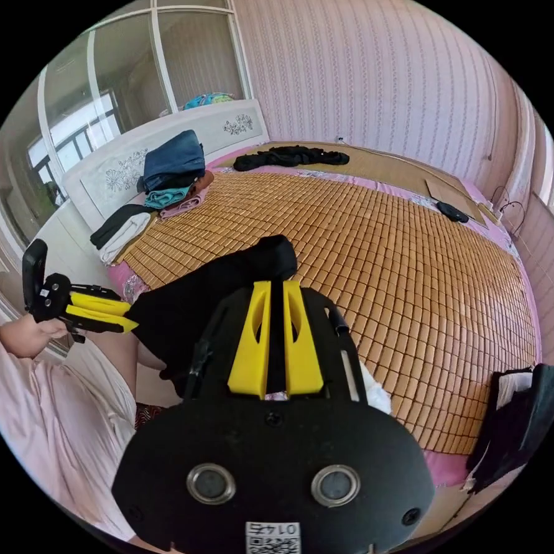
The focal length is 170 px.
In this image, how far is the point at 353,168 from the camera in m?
0.94

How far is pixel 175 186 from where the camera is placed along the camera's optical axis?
0.69 meters

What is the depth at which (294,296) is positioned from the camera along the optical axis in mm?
100

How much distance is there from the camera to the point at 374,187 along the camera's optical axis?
2.415 ft

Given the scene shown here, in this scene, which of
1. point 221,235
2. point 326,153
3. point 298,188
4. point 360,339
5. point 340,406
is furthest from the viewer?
point 326,153

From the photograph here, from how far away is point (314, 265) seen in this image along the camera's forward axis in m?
0.47

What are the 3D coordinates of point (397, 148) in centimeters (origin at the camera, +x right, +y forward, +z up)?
(117.0, 116.6, 124.9)

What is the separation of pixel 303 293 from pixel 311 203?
2.183 ft

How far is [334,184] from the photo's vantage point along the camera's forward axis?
0.78m

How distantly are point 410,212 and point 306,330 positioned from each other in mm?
801

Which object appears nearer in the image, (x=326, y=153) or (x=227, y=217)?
(x=227, y=217)

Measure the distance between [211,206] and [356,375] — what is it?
88.7 cm

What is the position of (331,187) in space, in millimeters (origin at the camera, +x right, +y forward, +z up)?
(265, 754, 432)

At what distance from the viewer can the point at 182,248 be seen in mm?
586

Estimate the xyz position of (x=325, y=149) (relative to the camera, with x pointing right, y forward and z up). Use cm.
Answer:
(44.2, 129.7, 115.2)

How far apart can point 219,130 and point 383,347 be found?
77.62 inches

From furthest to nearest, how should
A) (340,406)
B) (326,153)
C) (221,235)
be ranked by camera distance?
(326,153) > (221,235) > (340,406)

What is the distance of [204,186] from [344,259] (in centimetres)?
82.4

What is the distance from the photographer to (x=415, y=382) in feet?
0.79

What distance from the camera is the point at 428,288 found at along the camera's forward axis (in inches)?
14.35

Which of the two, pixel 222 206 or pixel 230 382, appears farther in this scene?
pixel 222 206

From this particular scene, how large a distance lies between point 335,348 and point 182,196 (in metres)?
0.91
